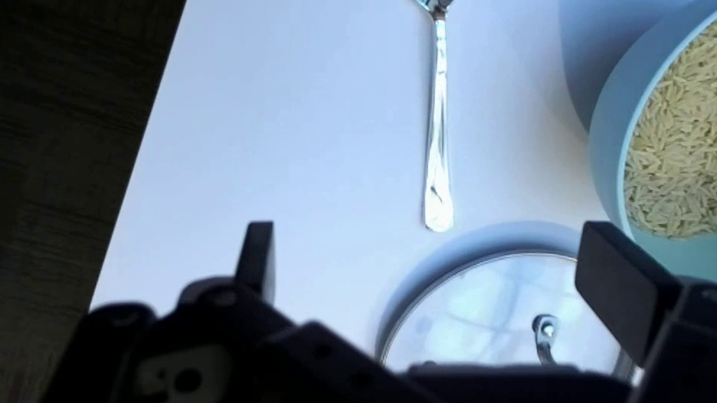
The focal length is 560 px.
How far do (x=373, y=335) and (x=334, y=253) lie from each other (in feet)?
0.20

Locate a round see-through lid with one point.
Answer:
(474, 319)

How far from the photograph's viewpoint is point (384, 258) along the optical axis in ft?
1.08

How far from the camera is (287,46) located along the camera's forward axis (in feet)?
0.90

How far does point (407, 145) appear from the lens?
0.31 meters

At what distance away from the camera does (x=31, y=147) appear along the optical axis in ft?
2.76

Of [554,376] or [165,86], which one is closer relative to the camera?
[554,376]

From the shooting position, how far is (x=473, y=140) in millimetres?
311

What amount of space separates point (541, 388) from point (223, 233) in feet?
0.77

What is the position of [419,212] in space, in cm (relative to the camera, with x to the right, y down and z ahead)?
(3.4, 0.6, 32.2)

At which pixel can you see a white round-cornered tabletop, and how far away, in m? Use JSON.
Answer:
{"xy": [283, 92], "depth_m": 0.283}

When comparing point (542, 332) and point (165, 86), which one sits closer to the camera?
point (165, 86)

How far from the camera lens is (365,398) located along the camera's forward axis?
3.25 inches

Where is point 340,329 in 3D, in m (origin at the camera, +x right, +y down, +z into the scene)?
(-0.011, 0.077, 0.341)

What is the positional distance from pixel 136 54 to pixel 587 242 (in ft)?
2.63

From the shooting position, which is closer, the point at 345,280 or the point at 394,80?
the point at 394,80

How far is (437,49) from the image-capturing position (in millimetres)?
286

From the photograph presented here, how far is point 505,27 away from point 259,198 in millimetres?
156

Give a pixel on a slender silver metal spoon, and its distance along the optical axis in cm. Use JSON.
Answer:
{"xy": [440, 109], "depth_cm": 29.8}

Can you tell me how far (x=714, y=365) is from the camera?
93mm
